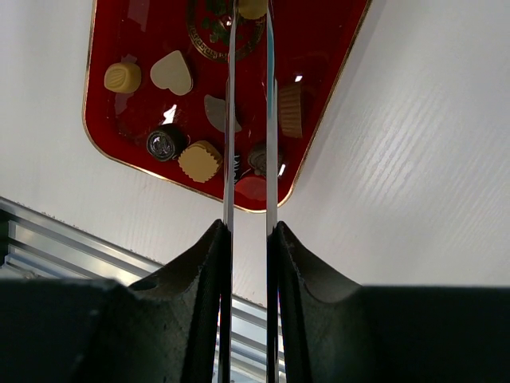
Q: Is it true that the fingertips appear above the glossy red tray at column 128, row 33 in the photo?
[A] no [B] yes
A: [A]
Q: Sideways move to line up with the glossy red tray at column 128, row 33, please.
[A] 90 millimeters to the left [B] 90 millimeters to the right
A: [A]
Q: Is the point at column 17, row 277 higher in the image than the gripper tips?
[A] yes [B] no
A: [B]
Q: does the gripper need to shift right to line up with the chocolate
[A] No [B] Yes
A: [A]
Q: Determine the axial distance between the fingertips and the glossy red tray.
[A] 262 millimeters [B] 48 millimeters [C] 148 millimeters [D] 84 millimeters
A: [C]
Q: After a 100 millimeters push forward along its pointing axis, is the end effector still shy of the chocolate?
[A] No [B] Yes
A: [B]
